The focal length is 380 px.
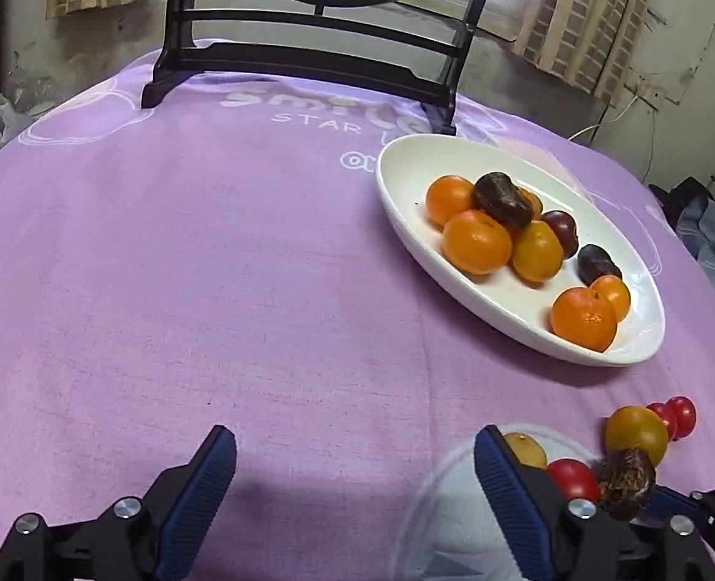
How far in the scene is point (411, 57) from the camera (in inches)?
36.15

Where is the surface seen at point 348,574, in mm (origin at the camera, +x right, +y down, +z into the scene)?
(-3, 102, 110)

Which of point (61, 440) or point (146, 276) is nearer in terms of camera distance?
point (61, 440)

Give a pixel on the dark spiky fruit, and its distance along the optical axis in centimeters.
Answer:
[624, 481], 12.5 centimeters

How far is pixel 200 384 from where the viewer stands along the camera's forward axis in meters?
0.151

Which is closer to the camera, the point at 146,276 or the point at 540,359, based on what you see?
the point at 146,276

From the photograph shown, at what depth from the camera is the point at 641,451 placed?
13.2 cm

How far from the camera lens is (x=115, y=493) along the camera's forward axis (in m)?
0.109

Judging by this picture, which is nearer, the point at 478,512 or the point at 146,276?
the point at 478,512

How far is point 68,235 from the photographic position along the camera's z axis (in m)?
0.189

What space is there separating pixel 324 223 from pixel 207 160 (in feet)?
0.381

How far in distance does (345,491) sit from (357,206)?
191mm

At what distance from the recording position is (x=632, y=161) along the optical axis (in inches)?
40.13

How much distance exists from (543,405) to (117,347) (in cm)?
22.0

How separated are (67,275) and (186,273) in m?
0.074

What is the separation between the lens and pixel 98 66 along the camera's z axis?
2.720 ft

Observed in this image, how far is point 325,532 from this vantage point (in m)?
0.121

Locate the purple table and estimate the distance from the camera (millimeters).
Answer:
(174, 298), 178 millimeters

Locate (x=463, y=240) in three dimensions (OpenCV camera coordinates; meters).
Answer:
(0.061, -0.030, 0.213)
